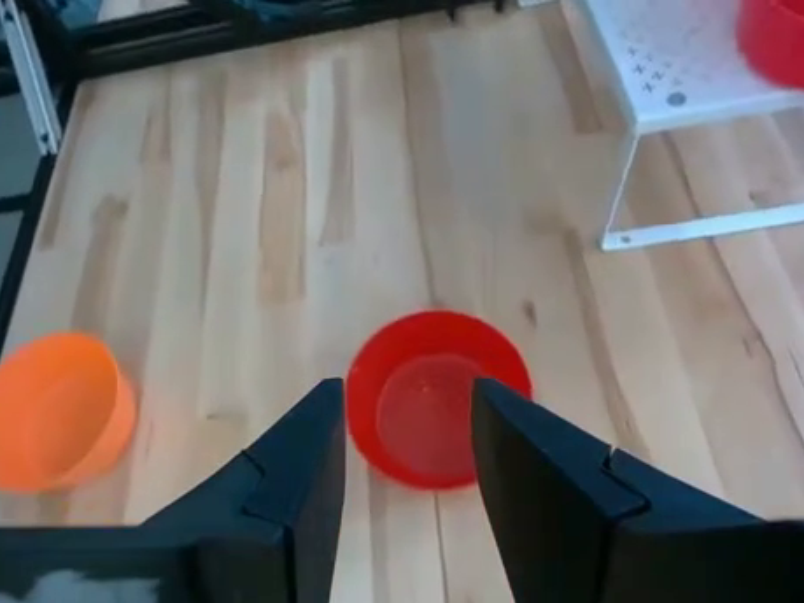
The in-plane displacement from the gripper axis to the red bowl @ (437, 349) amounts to 3.9 cm right and 11.2 cm down.
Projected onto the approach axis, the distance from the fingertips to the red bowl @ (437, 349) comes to 27.5 cm.
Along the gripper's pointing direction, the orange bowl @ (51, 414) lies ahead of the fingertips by 29.6 cm.
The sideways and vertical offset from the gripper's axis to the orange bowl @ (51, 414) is 26.0 cm left and 17.8 cm down.
